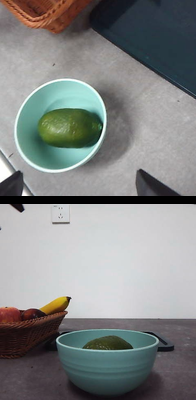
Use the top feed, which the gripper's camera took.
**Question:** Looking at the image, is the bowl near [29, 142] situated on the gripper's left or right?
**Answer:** left

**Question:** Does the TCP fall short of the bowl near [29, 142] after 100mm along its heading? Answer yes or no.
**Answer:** yes

